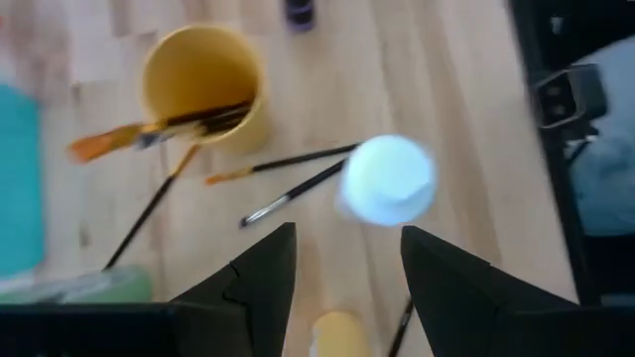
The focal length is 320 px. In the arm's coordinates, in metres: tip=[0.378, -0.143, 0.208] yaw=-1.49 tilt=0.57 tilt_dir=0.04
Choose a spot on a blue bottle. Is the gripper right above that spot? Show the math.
Blue bottle: pixel (21, 182)
Where the gripper would land: (327, 248)
Gap right in the image ≈ -0.268 m
Gap up in the image ≈ 0.057 m
Image right, in the arm's axes = (cos(yaw), sin(yaw)) = (cos(-1.49), sin(-1.49)) = (0.081, -0.997)
Image up, in the arm's axes = (-sin(yaw), cos(yaw)) = (0.997, 0.081)
Move = gap right · image right + gap up · image up = -0.268 · (0.081, -0.997) + 0.057 · (0.997, 0.081) = (0.035, 0.272) m
Goal = tip + move = (0.378, -0.143) + (0.035, 0.272) = (0.413, 0.129) m
Length of the move = √(0.035² + 0.272²) = 0.274 m
Lined up (within 0.02 m)? 0.274 ≥ 0.02, so no
